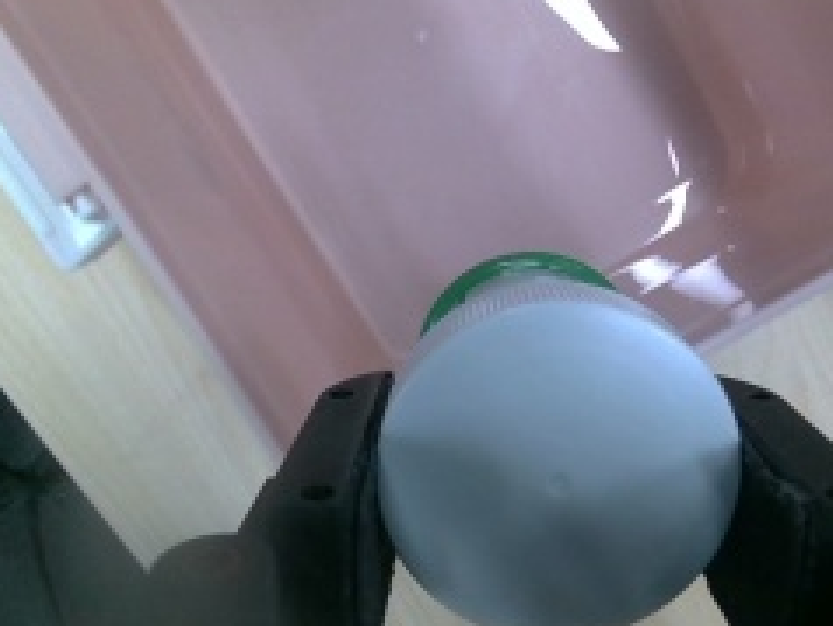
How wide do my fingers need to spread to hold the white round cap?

1.6 inches.

